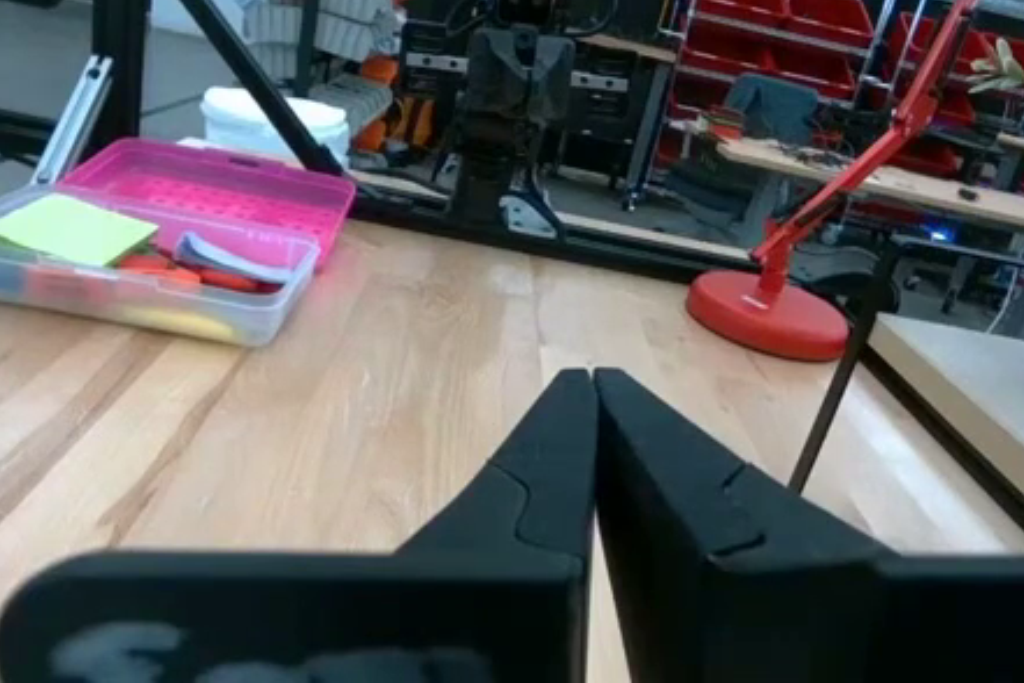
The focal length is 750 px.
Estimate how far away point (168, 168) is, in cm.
67.2
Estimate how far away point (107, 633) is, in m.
0.036
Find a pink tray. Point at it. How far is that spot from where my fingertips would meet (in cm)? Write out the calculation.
Where the fingertips would meet: at (585, 398), depth ≈ 10.9 cm
Pink tray: at (224, 184), depth ≈ 67.1 cm
Ahead = object depth - fingertip depth = 67.1 - 10.9 = 56.2 cm
Right of the fingertips ≈ -26.9 cm
Down from the fingertips ≈ -9.5 cm
Total distance = √(ahead² + right² + down²) = √(56.2² + (-26.9)² + (-9.5)²) = 63.0 cm
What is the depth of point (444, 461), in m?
0.402
